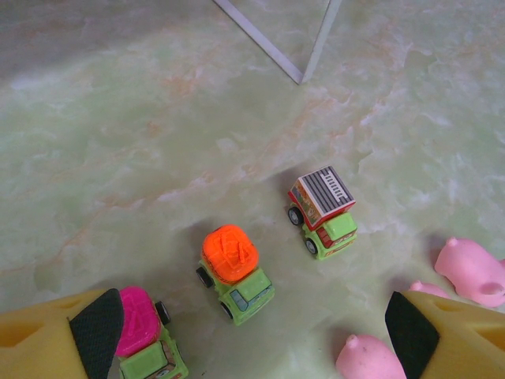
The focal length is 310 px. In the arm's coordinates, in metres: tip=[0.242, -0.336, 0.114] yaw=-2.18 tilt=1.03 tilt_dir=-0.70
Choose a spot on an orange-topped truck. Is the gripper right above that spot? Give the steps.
Orange-topped truck: pixel (229, 268)
Where the gripper would land: (231, 319)
Offset right in the image ≈ -0.005 m
Offset up in the image ≈ 0.022 m
Image right, in the arm's axes = (cos(yaw), sin(yaw)) = (cos(-2.18), sin(-2.18)) = (-0.572, -0.820)
Image up, in the arm's axes = (-sin(yaw), cos(yaw)) = (0.820, -0.572)
Move = offset right * image right + offset up * image up = -0.005 * (-0.572, -0.820) + 0.022 * (0.820, -0.572) = (0.021, -0.008) m
Goal = tip + move = (0.242, -0.336) + (0.021, -0.008) = (0.263, -0.344) m
Length of the move = sqrt(0.021^2 + (-0.008)^2) = 0.022 m
Lined up (within 0.02 m)? 0.022 >= 0.02, so no
